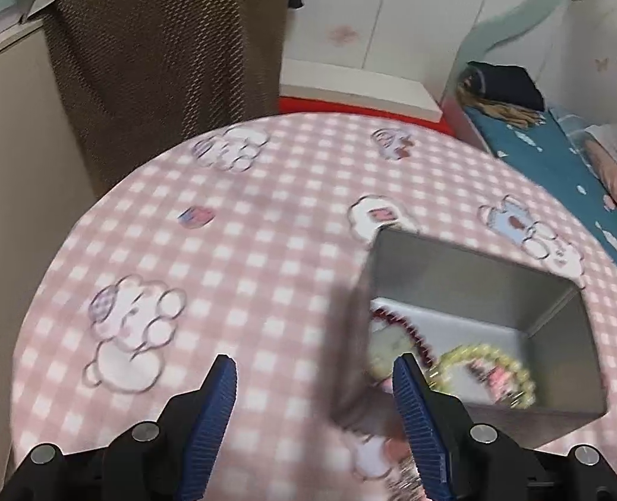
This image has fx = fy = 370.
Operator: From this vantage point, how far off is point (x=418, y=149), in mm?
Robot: about 396 mm
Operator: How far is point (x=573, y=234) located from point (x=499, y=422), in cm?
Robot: about 31.4 cm
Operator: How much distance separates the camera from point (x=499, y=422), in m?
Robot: about 0.145 m
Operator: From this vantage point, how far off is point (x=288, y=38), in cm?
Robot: about 134.7 cm
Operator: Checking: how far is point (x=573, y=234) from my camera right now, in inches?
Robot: about 13.7 in
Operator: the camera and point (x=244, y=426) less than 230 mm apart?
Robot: yes
